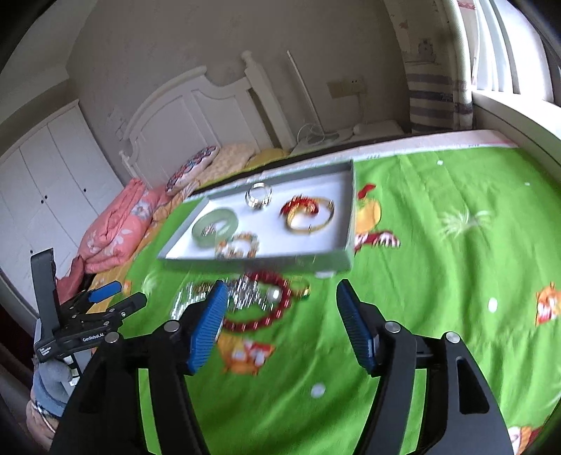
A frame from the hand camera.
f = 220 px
Question: Point to the green bedspread.
Answer: (438, 280)

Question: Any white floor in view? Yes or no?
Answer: No

